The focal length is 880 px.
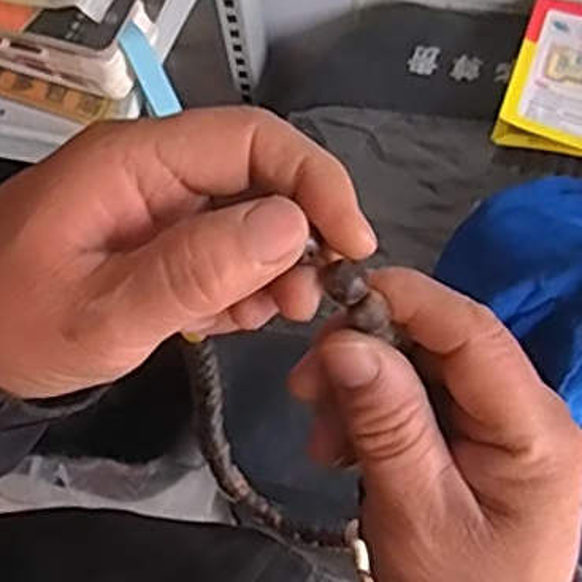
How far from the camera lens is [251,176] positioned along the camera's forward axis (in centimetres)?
25.2

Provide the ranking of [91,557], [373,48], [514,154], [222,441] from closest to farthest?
[91,557]
[222,441]
[514,154]
[373,48]

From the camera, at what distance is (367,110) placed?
3.062 ft

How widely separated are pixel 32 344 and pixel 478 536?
0.141 metres

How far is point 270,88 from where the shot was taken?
1080 millimetres

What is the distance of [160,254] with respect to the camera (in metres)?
0.237

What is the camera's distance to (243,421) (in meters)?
0.807

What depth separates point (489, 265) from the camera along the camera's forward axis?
2.540 feet

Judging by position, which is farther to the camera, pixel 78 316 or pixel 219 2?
pixel 219 2

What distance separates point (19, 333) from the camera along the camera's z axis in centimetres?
24.9

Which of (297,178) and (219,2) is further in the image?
(219,2)

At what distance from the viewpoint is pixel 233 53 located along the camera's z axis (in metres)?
1.026

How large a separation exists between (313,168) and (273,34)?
34.42 inches

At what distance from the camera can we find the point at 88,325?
0.241 metres

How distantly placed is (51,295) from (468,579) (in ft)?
0.483

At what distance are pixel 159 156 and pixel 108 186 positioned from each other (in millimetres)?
16

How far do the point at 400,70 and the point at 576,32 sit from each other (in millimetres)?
184

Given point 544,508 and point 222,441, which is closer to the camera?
point 544,508

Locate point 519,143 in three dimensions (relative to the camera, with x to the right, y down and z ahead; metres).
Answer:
(0.222, -0.143, 0.856)

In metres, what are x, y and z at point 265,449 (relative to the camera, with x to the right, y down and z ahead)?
(-0.023, 0.144, 0.798)

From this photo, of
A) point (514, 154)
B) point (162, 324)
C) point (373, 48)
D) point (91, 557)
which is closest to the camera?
point (162, 324)

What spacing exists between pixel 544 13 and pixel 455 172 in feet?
0.692

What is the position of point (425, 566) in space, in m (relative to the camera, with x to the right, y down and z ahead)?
(0.040, 0.083, 0.262)
